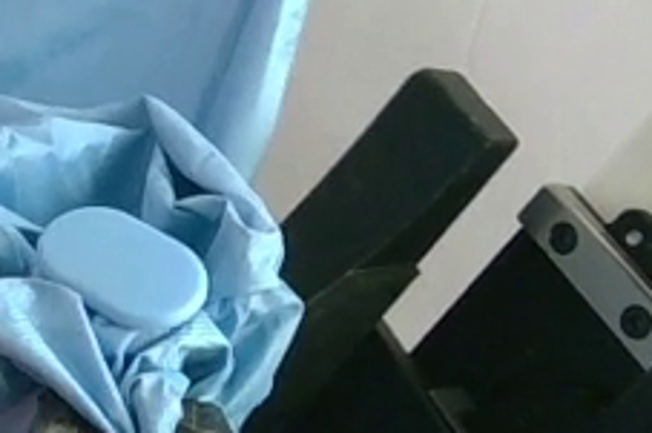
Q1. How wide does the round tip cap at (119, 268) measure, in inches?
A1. 0.9 in

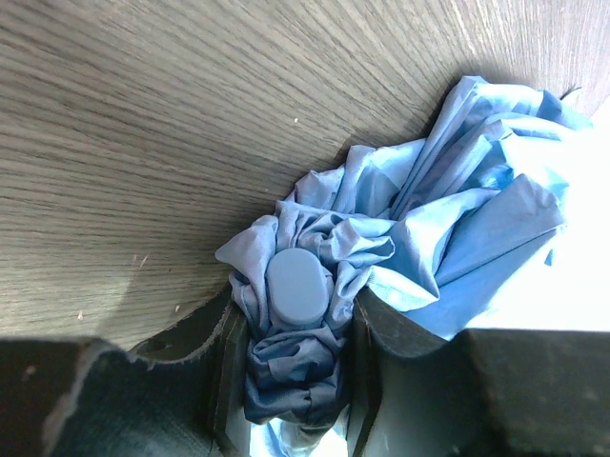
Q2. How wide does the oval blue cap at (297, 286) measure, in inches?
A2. 0.6 in

